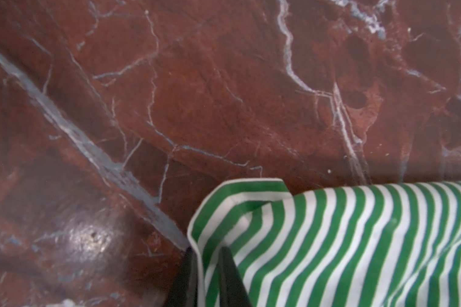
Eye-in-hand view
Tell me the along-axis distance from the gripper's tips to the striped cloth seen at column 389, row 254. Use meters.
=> 0.01 meters
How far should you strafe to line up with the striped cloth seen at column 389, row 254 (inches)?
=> 4 inches to the right
